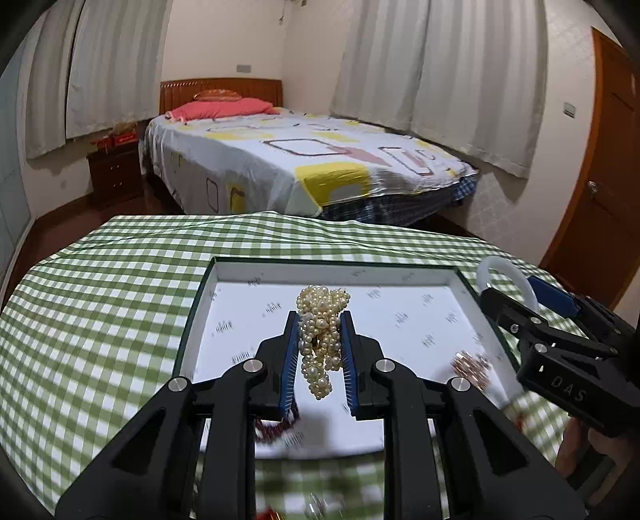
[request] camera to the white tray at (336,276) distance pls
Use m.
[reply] 0.304
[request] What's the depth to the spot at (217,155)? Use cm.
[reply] 66.4
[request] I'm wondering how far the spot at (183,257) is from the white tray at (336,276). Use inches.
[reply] 8.6
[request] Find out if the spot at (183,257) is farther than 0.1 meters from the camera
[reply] Yes.
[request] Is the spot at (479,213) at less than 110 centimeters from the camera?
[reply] No.
